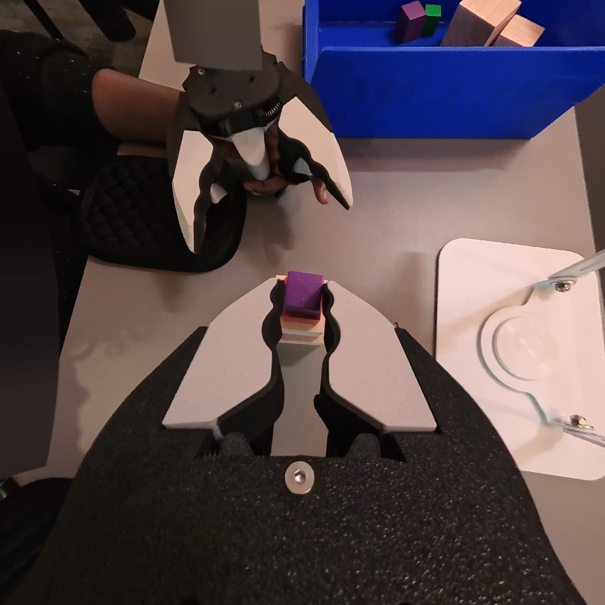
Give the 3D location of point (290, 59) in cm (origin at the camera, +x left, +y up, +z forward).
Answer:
(1.6, 32.4, 33.8)

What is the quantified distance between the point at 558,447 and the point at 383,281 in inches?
8.83

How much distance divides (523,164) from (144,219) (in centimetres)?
44.5

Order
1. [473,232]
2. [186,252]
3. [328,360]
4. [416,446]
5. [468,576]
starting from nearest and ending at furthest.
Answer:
[468,576], [416,446], [328,360], [186,252], [473,232]

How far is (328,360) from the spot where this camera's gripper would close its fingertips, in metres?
0.07

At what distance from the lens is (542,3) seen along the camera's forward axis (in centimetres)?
30.6

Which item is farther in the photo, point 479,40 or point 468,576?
point 479,40

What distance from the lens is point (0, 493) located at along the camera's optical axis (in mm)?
235

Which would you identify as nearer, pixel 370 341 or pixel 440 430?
pixel 440 430

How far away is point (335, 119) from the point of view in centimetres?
28.5

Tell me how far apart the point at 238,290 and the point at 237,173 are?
0.12 meters

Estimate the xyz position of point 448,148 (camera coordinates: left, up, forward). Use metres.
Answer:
(-0.179, 0.189, 0.311)

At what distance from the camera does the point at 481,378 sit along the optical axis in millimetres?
253

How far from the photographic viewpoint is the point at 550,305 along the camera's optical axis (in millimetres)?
264

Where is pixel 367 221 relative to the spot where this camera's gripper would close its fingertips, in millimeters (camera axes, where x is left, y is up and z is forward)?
(-75, 84, 148)

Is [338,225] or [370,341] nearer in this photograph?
[370,341]

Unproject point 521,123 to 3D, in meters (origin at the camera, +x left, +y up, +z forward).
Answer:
(-0.248, 0.203, 0.287)

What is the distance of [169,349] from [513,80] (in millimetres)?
422

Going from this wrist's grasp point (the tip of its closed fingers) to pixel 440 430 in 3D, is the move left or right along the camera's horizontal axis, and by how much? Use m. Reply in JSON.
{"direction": "right", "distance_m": 0.034}

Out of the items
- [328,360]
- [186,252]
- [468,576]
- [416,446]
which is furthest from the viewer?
[186,252]

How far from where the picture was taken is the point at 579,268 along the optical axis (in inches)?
8.94

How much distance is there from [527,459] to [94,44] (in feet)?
6.96

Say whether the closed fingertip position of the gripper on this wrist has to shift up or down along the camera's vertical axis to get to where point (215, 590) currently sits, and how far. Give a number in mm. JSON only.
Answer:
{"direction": "down", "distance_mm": 52}

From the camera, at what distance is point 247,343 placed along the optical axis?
0.283ft

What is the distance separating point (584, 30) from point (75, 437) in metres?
0.66

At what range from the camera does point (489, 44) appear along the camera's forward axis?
30.6cm

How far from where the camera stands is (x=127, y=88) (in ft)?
0.86
